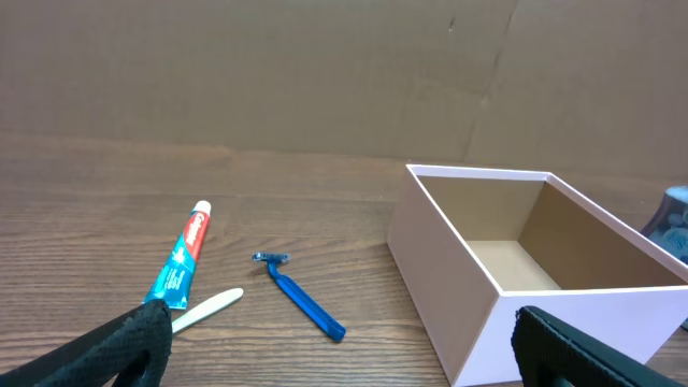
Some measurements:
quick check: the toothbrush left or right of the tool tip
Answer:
Left
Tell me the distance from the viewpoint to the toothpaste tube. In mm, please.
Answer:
319 millimeters
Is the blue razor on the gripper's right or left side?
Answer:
Left
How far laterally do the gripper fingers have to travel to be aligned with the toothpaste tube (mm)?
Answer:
Left 148 millimeters
